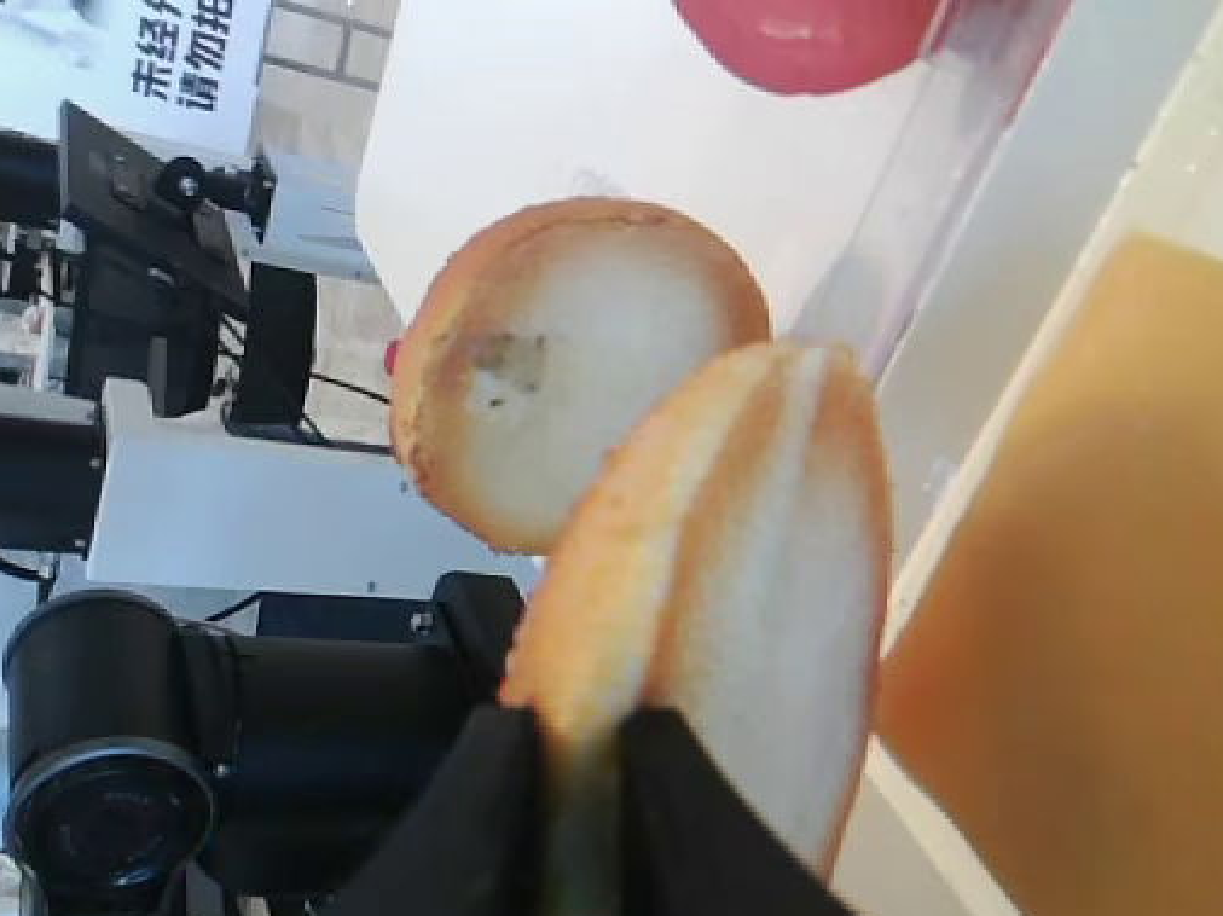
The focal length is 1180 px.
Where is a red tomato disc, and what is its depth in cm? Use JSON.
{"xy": [784, 47], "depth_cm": 23.8}
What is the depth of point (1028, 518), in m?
0.173
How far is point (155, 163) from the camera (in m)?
1.171
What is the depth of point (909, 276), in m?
0.270
